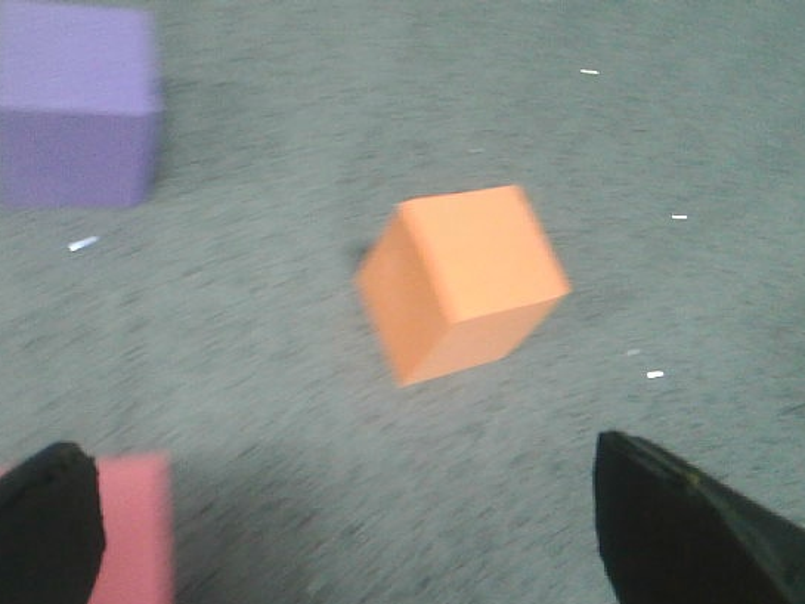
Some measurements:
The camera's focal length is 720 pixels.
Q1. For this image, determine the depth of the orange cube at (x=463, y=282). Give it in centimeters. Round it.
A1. About 29 centimeters.

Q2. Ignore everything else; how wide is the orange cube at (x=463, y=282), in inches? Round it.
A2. About 3 inches.

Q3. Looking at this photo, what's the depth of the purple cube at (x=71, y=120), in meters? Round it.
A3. About 0.28 meters.

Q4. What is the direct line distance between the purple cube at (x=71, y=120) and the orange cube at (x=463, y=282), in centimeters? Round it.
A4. About 17 centimeters.

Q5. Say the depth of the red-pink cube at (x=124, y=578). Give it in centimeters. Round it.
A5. About 20 centimeters.

